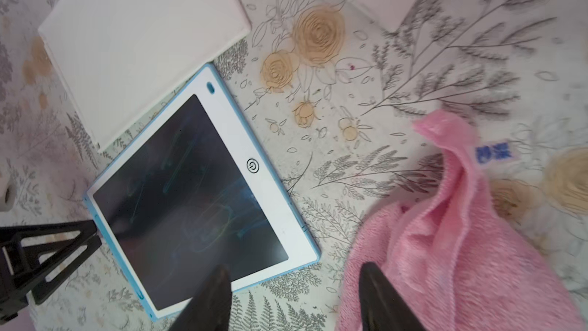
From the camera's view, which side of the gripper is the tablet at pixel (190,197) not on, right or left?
right
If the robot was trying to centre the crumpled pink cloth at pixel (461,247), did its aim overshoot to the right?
no
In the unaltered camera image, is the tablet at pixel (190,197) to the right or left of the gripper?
left
